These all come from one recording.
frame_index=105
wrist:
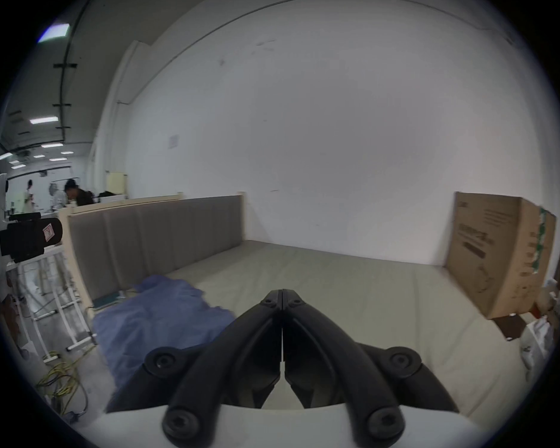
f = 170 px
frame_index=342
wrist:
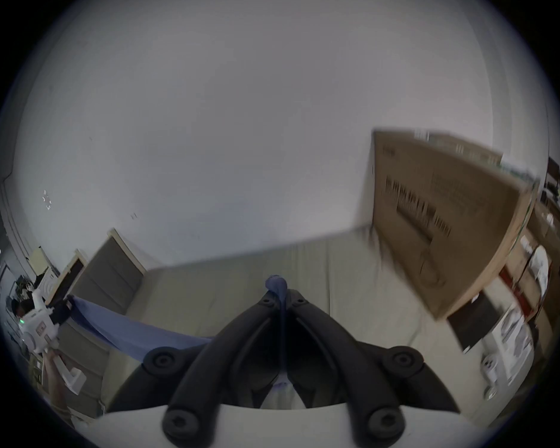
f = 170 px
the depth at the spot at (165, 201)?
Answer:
I'd estimate 689 millimetres.
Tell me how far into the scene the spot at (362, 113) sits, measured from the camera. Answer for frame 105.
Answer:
Around 842 millimetres.
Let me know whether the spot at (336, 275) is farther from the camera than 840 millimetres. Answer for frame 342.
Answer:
no
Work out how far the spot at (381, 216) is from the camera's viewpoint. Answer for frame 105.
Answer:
923 millimetres.
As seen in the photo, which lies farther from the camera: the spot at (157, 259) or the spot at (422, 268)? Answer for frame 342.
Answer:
Farther: the spot at (157, 259)
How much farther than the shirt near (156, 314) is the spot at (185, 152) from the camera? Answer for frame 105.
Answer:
1150 millimetres.
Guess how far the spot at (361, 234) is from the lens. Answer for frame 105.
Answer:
997 millimetres or so.
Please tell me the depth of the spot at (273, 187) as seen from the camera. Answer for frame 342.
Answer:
Maybe 692 millimetres.
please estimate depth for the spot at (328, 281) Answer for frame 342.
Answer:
The depth is 613 millimetres.
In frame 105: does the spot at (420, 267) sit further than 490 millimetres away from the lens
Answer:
yes
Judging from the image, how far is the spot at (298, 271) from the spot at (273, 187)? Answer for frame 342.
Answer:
Looks like 367 millimetres.
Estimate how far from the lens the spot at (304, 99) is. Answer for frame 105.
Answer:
I'd estimate 974 millimetres.
